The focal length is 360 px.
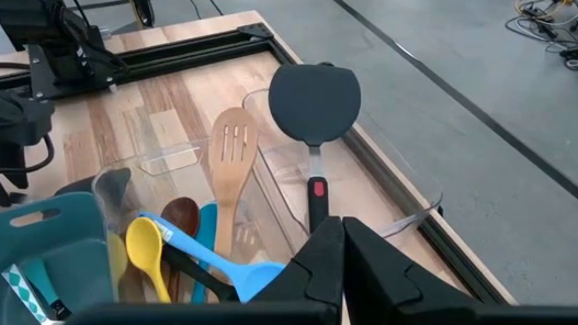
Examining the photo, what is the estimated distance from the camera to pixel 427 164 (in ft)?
5.603

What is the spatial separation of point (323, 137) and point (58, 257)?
35.8 centimetres

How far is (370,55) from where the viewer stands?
2.362 m

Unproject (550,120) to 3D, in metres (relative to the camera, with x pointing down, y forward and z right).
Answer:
(-0.245, 1.970, 1.513)

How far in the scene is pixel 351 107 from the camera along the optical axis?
1.646ft

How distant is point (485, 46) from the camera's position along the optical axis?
2507 mm

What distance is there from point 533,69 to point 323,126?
251.5cm

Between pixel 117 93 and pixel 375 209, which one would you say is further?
pixel 117 93

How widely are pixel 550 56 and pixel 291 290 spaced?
10.296 ft

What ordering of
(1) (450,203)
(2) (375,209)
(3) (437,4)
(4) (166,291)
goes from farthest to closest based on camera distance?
(3) (437,4) > (1) (450,203) > (2) (375,209) > (4) (166,291)

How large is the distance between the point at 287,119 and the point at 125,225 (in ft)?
0.830

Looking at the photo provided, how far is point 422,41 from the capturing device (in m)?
2.520

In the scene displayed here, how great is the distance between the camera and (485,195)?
5.195 feet

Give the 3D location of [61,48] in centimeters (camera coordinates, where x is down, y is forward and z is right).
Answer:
(-18.1, 58.7, -36.1)

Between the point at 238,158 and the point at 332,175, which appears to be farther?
the point at 332,175

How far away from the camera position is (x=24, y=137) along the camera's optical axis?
1.294ft

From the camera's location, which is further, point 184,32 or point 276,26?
point 276,26

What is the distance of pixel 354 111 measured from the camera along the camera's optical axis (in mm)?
502

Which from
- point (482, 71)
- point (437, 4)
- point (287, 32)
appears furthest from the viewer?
point (437, 4)

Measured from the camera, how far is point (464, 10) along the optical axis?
288.3 centimetres

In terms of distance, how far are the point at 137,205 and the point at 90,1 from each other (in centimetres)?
284.2

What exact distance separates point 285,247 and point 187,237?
126 millimetres

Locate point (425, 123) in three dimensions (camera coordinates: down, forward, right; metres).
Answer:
(-0.214, 1.919, 0.749)
